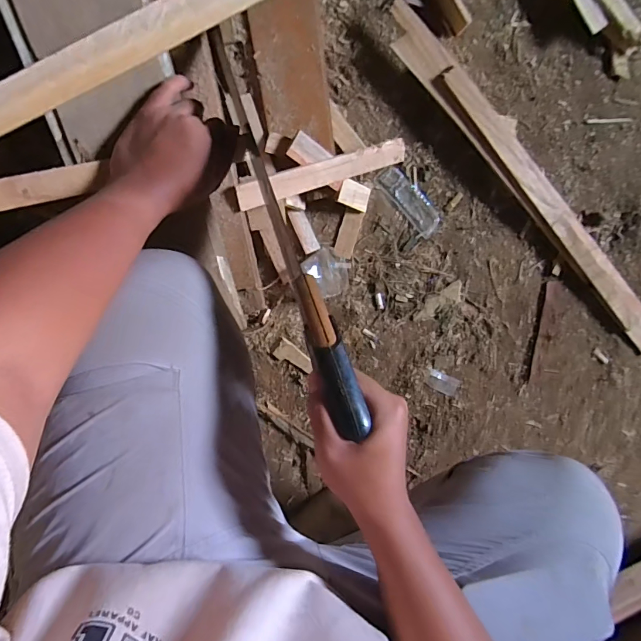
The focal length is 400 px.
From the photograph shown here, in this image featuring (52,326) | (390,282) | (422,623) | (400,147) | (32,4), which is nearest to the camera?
(52,326)

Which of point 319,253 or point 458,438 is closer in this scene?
point 319,253

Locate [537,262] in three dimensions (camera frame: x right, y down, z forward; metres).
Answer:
(0.378, -0.100, 0.694)

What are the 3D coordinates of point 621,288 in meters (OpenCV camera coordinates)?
(0.524, -0.055, 0.692)

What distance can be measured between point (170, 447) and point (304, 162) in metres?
0.416

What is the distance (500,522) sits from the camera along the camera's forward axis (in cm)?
43.1

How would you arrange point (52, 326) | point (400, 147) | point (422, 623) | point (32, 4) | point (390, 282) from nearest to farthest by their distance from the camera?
point (52, 326) < point (422, 623) < point (32, 4) < point (400, 147) < point (390, 282)

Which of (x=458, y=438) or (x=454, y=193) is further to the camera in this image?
(x=458, y=438)

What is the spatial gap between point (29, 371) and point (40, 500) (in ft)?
0.460

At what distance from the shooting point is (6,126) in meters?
0.391

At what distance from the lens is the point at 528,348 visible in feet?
2.402

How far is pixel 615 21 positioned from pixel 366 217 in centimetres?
46.9

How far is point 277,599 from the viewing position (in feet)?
0.930

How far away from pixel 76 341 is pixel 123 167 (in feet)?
0.683

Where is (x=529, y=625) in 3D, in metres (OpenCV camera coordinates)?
(0.197, 0.288, 0.368)

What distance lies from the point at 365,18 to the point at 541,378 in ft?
2.216

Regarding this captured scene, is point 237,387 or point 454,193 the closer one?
point 237,387

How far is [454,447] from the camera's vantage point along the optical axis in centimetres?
75.1

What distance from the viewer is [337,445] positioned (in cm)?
31.5

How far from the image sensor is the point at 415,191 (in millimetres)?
664

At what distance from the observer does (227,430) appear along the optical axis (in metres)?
0.380

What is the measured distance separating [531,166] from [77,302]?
2.152 ft

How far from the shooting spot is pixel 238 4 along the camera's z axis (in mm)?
422
